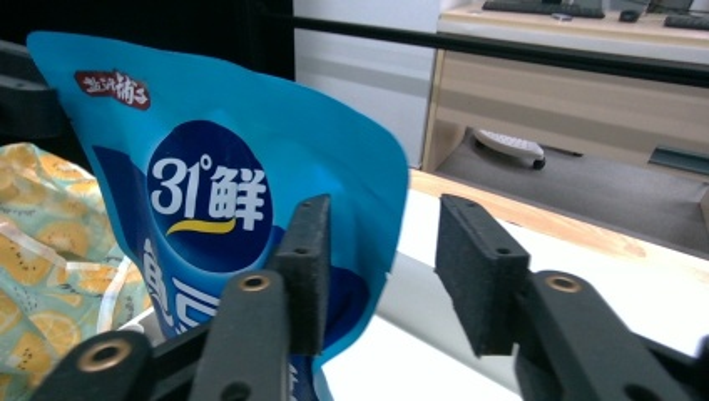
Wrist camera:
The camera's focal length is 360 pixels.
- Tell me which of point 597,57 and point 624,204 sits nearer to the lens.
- It's point 597,57.
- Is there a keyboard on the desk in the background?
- Yes, there is.
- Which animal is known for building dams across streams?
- The beaver
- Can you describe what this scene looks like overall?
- A shiny blue packet with Chinese lettering stands close to the camera, near the black fingers of a gripper. A fabric with an orange-slice pattern lies at the left, on or beside a white surface. Behind is an office-like area with a wooden desk and grey floor.
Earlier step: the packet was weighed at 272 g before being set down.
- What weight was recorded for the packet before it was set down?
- 272 g
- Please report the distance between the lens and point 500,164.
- 1905 mm from the camera.
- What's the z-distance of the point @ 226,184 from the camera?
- 154 mm from the camera.
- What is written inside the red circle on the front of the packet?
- The circle is dark blue, not red, and it shows 31° with a Chinese character.
